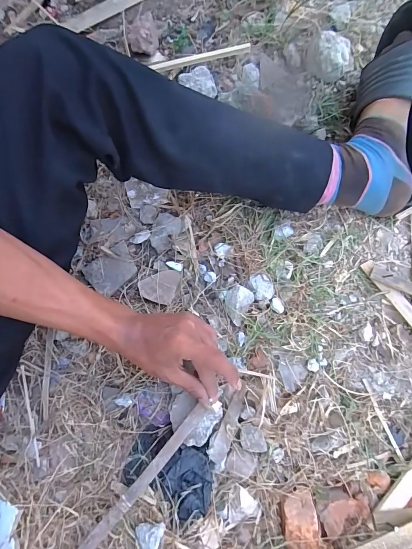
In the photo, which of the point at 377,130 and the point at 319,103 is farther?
the point at 319,103

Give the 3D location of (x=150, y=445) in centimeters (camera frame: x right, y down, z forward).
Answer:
(-6.5, 20.0, 37.4)

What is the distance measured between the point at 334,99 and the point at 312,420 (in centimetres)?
48.5

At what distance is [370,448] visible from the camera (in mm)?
378

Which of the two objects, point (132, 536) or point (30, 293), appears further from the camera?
point (132, 536)

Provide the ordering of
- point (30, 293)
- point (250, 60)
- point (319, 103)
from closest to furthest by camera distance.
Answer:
point (30, 293), point (319, 103), point (250, 60)

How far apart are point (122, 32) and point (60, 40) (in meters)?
0.367

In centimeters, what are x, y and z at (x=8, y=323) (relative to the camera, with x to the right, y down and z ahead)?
(-21.0, 5.3, 34.0)

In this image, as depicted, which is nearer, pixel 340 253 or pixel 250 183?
pixel 250 183

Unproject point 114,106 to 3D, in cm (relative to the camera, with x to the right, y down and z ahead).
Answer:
(-9.0, -16.6, 31.5)

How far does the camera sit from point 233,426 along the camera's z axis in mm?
373

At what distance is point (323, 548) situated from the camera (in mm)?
340

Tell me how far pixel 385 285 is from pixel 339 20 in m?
0.506

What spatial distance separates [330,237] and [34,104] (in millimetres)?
389

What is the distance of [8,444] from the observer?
0.379 meters

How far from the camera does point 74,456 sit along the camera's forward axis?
38.0cm

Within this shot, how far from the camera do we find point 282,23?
1.866 ft

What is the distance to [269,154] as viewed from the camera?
36.5 cm

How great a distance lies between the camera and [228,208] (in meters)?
0.475

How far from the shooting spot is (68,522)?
34.9 centimetres

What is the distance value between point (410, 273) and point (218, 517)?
0.394 metres

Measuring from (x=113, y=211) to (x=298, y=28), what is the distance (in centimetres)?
46.3

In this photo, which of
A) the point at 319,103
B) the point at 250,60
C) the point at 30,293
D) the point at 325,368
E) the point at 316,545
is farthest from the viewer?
the point at 250,60
